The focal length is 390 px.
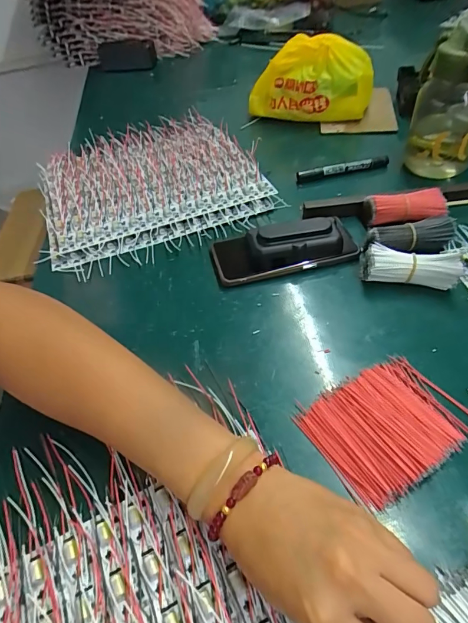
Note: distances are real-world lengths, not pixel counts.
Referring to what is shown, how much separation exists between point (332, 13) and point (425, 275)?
87.2 centimetres

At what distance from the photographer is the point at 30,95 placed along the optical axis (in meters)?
1.110

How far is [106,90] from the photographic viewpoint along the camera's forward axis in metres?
0.972

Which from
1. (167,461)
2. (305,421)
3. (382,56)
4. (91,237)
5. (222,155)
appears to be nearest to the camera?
(167,461)

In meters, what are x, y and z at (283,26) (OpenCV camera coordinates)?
(0.118, -0.681, 0.932)

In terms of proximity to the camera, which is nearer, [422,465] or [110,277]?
[422,465]

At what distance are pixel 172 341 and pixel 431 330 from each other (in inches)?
9.90

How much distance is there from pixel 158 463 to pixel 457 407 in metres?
0.243

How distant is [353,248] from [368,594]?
0.337m

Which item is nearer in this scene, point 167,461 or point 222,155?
point 167,461

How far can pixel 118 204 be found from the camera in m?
0.527

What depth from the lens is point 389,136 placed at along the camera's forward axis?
2.065ft

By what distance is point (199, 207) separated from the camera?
51.5cm

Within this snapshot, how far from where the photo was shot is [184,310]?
0.416 m

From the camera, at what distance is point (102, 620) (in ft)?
0.790

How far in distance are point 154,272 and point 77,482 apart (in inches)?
9.53

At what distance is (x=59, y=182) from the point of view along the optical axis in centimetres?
58.1

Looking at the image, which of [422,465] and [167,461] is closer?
[167,461]

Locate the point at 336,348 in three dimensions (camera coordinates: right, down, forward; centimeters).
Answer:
(9.8, 3.5, 37.2)

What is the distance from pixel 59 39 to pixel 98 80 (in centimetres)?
11.9

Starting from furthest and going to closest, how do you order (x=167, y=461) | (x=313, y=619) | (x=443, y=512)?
(x=443, y=512) → (x=167, y=461) → (x=313, y=619)

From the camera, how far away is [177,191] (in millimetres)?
538

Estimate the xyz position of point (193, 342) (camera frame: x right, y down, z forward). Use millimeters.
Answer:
(-40, 31, 387)
